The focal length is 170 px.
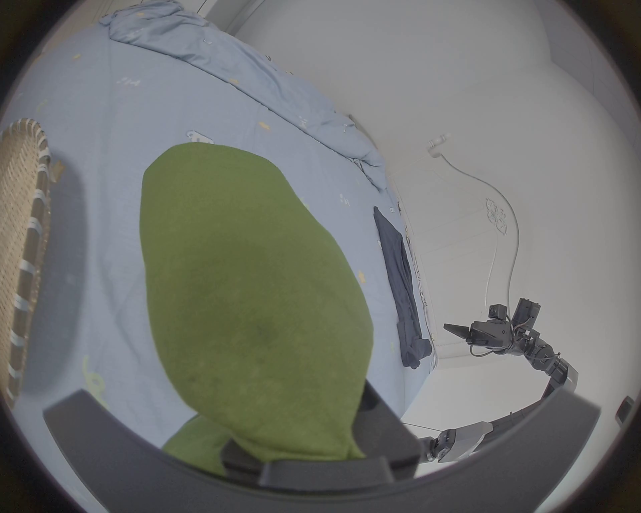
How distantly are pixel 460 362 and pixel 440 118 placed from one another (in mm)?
1741

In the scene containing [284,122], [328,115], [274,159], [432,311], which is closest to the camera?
[274,159]

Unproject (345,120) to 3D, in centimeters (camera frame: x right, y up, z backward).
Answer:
(11.0, 60.3, -64.1)

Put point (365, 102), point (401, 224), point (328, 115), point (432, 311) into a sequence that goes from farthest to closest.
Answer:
point (365, 102) → point (401, 224) → point (432, 311) → point (328, 115)

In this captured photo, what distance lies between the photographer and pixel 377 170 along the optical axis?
82.0cm

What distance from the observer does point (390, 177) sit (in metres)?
1.231

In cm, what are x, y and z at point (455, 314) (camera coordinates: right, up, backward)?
(72.3, -30.9, -75.0)

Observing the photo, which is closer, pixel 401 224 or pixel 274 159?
pixel 274 159

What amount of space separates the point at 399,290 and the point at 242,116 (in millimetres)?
722

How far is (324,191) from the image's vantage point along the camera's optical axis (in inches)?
17.62

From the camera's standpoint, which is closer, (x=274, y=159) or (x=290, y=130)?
(x=274, y=159)

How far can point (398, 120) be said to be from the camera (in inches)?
52.01

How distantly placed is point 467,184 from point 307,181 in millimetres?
1043

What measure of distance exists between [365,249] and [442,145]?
1164mm

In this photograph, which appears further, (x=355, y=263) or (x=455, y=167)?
(x=455, y=167)

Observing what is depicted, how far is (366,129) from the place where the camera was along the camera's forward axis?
142.9cm

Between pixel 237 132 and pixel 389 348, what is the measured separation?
25.76 inches

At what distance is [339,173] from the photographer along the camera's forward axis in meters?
0.572

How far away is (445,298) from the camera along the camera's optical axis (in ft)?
2.656

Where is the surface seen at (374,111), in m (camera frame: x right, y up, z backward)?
(0.498, 1.321, -1.252)

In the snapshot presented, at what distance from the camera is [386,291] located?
21.34 inches

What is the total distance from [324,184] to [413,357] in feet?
1.968

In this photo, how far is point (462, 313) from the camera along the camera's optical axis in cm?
72.5
